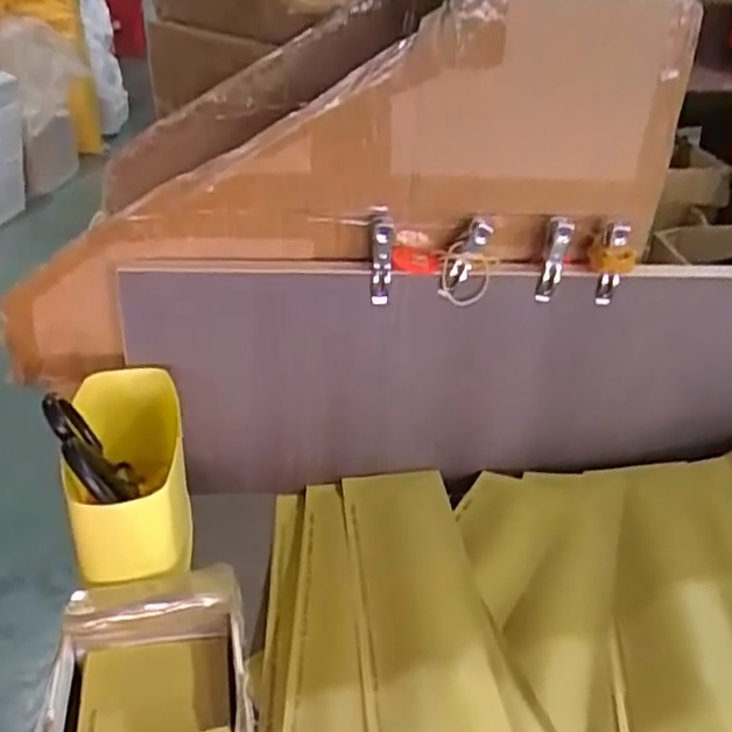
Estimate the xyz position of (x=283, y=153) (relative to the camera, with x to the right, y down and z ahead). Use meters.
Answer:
(-0.055, -0.141, 0.502)

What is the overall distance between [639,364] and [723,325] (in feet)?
0.217

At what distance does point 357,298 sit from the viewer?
546 mm

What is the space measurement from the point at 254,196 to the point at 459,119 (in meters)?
0.154

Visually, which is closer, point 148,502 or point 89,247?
point 148,502

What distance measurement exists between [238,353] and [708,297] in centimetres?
35.3

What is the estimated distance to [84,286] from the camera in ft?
1.780

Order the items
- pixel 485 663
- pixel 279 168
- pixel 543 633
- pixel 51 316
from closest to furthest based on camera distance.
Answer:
1. pixel 485 663
2. pixel 543 633
3. pixel 279 168
4. pixel 51 316

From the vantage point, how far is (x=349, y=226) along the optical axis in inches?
21.09

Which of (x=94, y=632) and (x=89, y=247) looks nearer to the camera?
(x=94, y=632)

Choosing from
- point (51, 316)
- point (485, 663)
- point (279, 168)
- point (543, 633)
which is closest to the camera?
point (485, 663)

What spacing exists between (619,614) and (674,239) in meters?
0.563

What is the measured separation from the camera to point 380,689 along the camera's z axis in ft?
1.345

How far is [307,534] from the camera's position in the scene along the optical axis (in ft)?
1.890

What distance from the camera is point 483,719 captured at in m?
0.369

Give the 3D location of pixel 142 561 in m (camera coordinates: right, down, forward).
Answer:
(-0.136, 0.119, 0.459)

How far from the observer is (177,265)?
534mm

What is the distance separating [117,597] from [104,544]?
0.033m

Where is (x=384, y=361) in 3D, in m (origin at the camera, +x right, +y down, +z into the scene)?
(0.014, -0.003, 0.588)

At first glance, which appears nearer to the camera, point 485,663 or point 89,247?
point 485,663

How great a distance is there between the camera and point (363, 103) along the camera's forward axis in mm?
481

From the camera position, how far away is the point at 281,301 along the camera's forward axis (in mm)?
548

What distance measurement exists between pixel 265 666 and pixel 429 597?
11.1 cm
